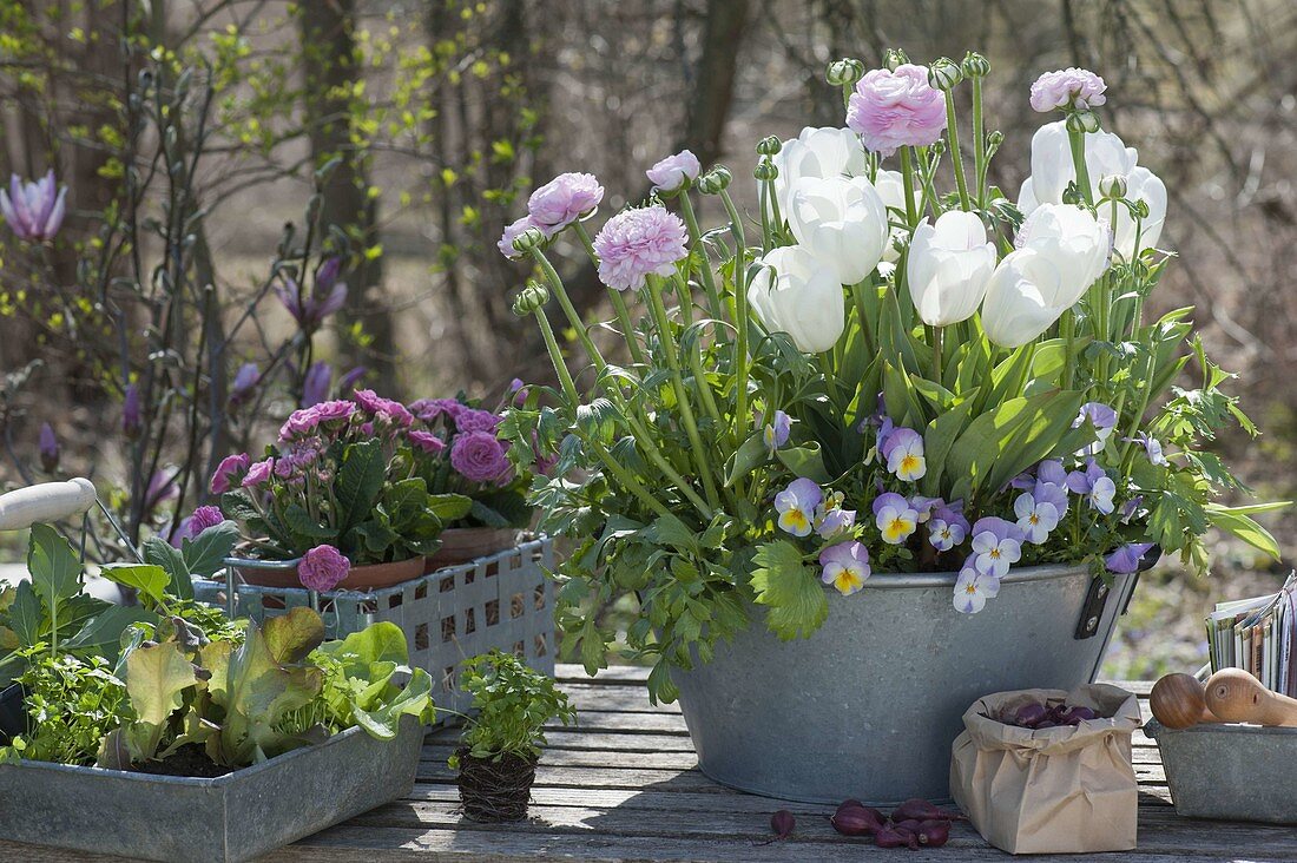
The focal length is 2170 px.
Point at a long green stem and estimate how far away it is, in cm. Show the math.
Pixel: (682, 389)
Opposite edges: (650, 275), (715, 506)
Span in pixels = √((715 − 650)² + (506 − 275)²) = 240 px
Real span ≈ 14.4 cm
Distance = focal length × real span ÷ span in pixels = 2170 × 14.4 ÷ 240 = 130.2 cm
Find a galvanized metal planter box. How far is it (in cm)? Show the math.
Pixel: (436, 612)
Opposite edges: (195, 593), (553, 614)
Span in pixels = √((553 − 195)² + (614 − 593)²) = 359 px
Real span ≈ 25.3 cm
Distance = focal length × real span ÷ span in pixels = 2170 × 25.3 ÷ 359 = 152.9 cm
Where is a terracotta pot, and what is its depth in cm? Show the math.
Pixel: (351, 579)
Opposite edges: (243, 579), (422, 572)
Span in pixels = √((422 − 243)² + (579 − 572)²) = 179 px
Real span ≈ 12.1 cm
Distance = focal length × real span ÷ span in pixels = 2170 × 12.1 ÷ 179 = 146.7 cm
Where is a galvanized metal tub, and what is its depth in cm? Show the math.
Pixel: (889, 683)
Opposite edges: (695, 745), (1126, 601)
Span in pixels = √((1126 − 695)² + (745 − 601)²) = 454 px
Real span ≈ 28.2 cm
Distance = focal length × real span ÷ span in pixels = 2170 × 28.2 ÷ 454 = 134.8 cm
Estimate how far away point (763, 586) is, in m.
1.267
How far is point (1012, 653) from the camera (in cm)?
133.9
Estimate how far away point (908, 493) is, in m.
1.315
